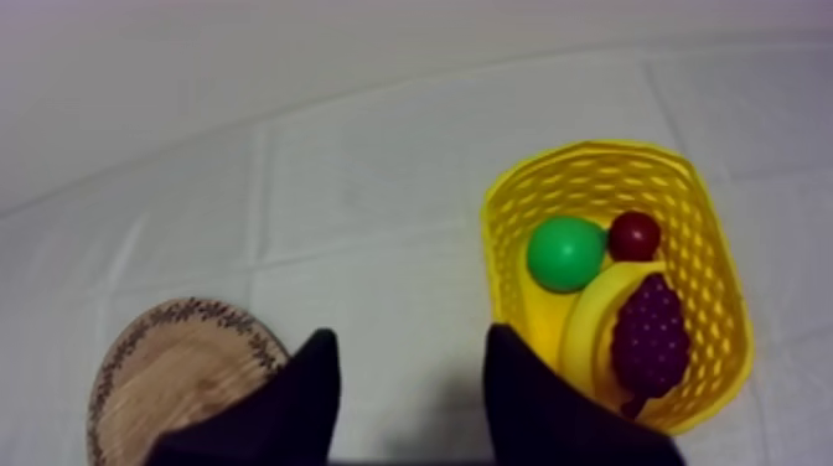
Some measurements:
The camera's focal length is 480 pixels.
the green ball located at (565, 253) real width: 60 mm
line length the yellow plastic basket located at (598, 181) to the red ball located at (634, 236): 55 mm
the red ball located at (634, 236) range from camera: 377 mm
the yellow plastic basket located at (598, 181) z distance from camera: 387 mm
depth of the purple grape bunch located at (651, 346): 328 mm
